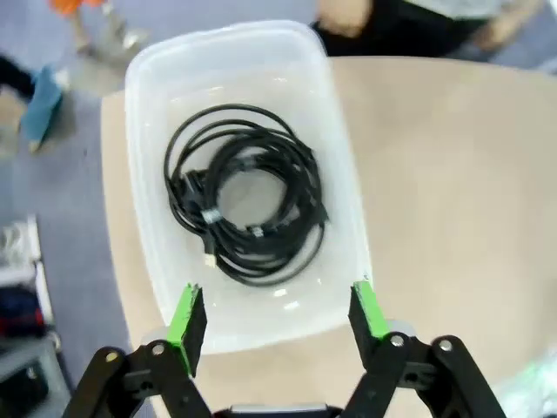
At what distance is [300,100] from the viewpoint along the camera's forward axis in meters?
0.400

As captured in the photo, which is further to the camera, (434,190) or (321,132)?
(434,190)

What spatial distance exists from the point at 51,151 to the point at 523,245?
70.30 inches

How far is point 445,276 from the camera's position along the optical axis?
16.64 inches

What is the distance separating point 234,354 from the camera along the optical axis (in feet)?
1.310

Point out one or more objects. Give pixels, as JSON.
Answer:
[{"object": "clear plastic bin", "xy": [157, 262]}]

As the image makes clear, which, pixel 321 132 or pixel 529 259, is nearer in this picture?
pixel 321 132

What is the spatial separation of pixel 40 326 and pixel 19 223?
1.731ft

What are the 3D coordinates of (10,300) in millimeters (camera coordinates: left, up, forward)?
(1239, -395, 1040)

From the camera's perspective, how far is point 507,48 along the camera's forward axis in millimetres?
1416

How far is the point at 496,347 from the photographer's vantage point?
0.426 meters

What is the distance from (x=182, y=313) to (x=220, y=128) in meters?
0.318

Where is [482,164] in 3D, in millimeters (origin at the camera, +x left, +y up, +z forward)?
(-332, 83, 433)

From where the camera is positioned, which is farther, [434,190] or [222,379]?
[434,190]

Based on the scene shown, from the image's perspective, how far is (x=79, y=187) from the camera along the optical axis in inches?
49.53

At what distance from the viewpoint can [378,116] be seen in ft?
1.386

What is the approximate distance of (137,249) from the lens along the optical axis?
392mm

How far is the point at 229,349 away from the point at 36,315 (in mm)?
1431
